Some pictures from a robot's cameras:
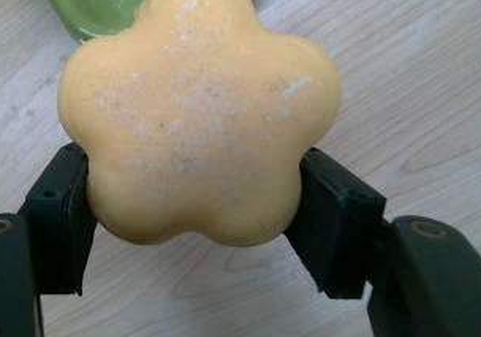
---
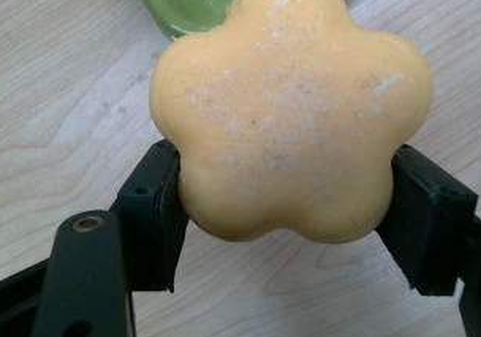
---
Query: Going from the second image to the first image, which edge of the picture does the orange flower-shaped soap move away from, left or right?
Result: Right
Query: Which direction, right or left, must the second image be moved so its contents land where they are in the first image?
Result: Left
